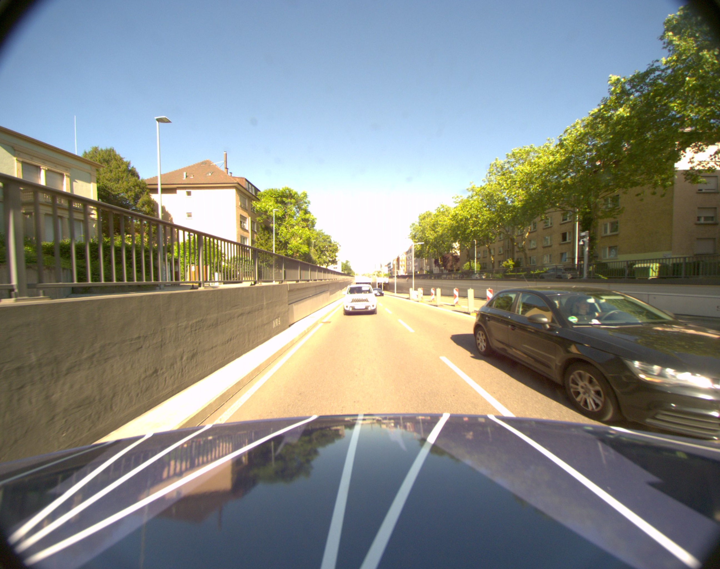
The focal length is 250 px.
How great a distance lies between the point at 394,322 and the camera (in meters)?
11.4

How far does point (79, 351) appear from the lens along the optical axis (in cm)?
223

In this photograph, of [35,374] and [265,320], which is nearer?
[35,374]

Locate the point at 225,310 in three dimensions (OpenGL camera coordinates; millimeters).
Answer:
(-2498, -427, -4651)

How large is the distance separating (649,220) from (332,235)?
174 feet

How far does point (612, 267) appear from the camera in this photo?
92.5ft

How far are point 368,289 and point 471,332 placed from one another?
9.87 m

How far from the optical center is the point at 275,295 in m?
7.31

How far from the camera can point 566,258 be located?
3488 cm

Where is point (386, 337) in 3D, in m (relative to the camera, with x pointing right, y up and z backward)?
(0.81, -1.62, -8.09)

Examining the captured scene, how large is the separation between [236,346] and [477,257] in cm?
6506

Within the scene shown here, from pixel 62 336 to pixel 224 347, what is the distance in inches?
103

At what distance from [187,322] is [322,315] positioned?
990cm

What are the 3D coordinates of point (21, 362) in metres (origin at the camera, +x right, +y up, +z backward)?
(-2.48, -0.55, -1.84)

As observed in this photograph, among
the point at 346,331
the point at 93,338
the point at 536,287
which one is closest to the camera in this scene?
the point at 93,338

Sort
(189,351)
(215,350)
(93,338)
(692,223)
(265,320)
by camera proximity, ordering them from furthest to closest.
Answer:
(692,223), (265,320), (215,350), (189,351), (93,338)

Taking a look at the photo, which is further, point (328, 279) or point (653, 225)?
point (653, 225)

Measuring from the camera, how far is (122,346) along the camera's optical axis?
8.70ft

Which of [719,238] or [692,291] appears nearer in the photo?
[692,291]

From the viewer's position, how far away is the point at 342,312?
16551mm

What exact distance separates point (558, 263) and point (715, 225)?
1393 centimetres

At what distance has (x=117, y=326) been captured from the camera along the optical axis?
8.52 feet

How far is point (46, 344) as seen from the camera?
2.01 meters
